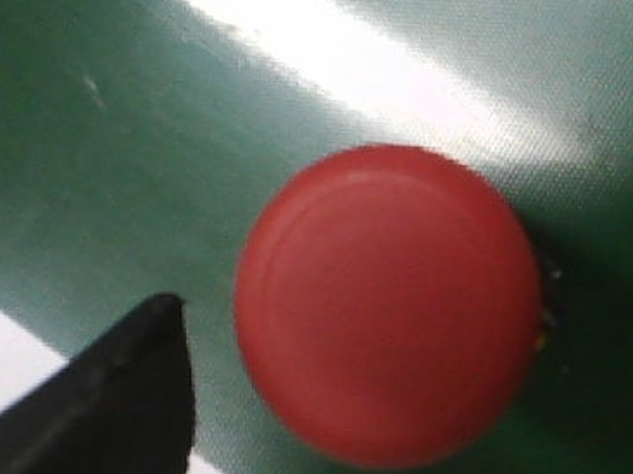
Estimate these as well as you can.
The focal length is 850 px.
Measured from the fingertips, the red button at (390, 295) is 21 millimeters away.
